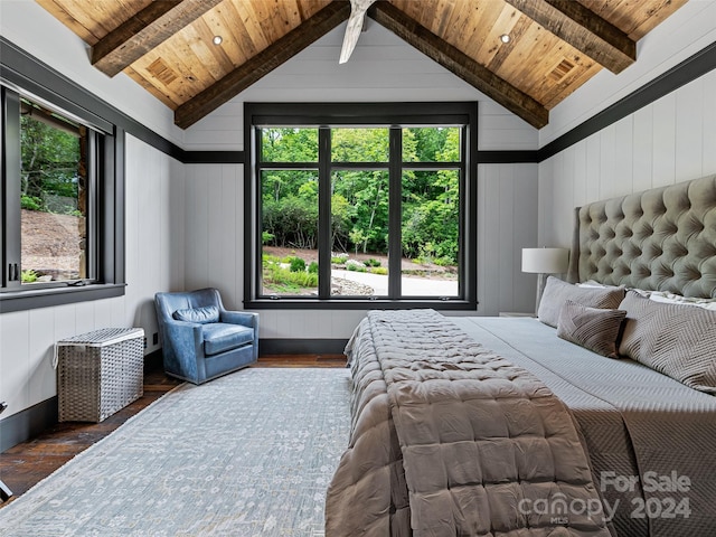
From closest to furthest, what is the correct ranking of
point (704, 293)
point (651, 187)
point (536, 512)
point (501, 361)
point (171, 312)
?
point (536, 512) < point (501, 361) < point (704, 293) < point (651, 187) < point (171, 312)

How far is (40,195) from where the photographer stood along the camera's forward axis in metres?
2.65

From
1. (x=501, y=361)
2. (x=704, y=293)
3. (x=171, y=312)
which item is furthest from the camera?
(x=171, y=312)

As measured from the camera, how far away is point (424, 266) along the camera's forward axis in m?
4.54

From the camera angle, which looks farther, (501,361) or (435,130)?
(435,130)

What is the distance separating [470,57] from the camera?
13.2 feet

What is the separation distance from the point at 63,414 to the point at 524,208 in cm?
465

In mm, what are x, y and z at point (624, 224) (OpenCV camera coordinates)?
(1918, -318, 2721)

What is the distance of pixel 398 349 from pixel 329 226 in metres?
2.85

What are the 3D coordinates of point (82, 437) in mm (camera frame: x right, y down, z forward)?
(-1744, 1072, 2395)

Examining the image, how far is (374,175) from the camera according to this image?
179 inches

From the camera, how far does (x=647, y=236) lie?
252 centimetres

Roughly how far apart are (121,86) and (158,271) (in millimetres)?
1745

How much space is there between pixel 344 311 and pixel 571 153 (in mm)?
2875

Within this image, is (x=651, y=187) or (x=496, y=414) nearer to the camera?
(x=496, y=414)

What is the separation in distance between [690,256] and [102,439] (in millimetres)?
3684

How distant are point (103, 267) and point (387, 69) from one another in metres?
3.56

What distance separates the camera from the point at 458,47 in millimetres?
4000

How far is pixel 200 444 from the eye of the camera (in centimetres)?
227

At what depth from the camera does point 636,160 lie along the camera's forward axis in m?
2.79

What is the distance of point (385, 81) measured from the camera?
4320 millimetres

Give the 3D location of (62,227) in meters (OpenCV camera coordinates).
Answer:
(-2.26, -0.31, 2.89)

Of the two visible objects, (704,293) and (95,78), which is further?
(95,78)
